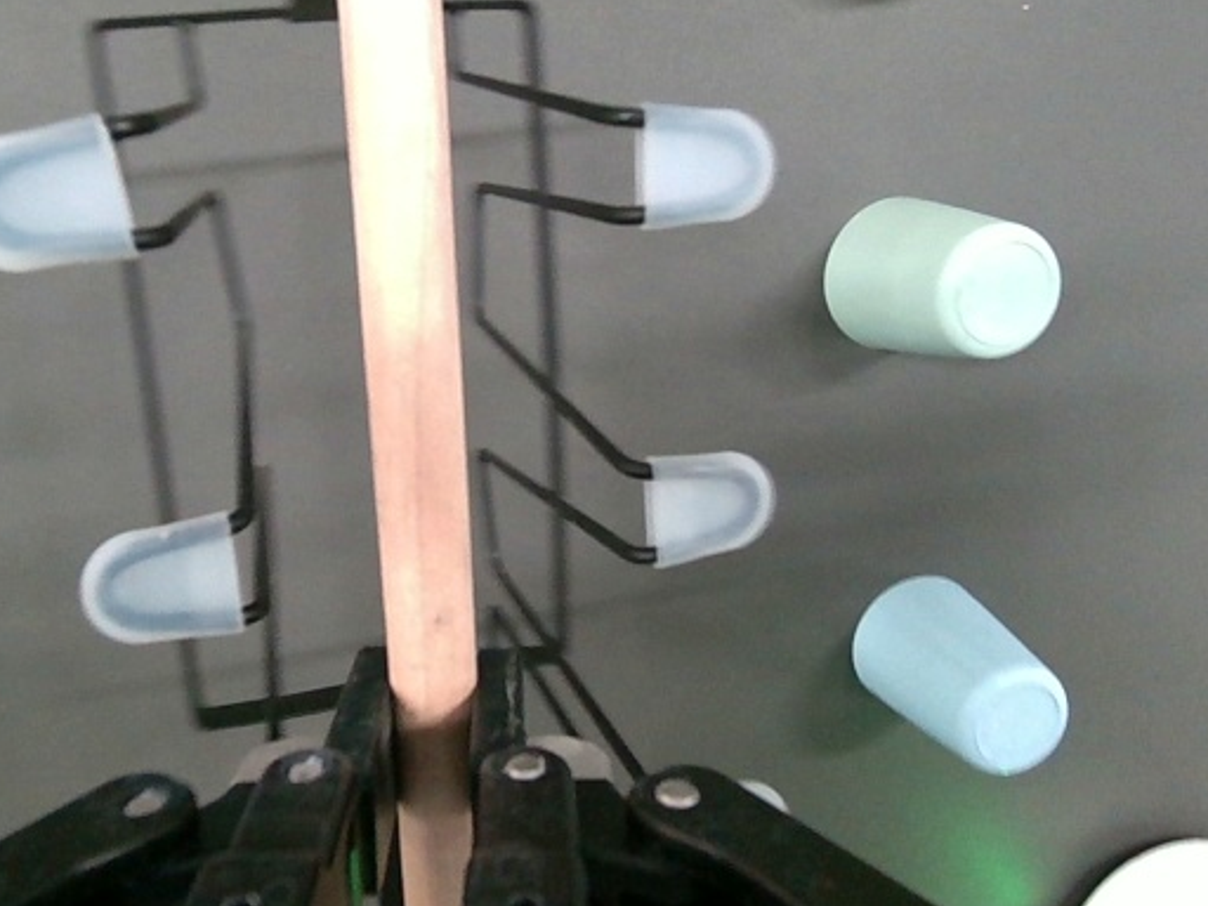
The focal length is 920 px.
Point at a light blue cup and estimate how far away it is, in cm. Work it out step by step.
Position in the image: (940, 659)
Edge pixels: (922, 730), (1002, 624)
Span in the image = √((1002 − 922)² + (730 − 624)²) = 133 px
Physical span ≈ 6.6 cm
Distance from the camera = focal length × physical span / span in the image = 920 × 6.6 / 133 = 45.7 cm
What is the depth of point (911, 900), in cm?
9.1
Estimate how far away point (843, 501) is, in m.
0.481
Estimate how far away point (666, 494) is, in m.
0.170
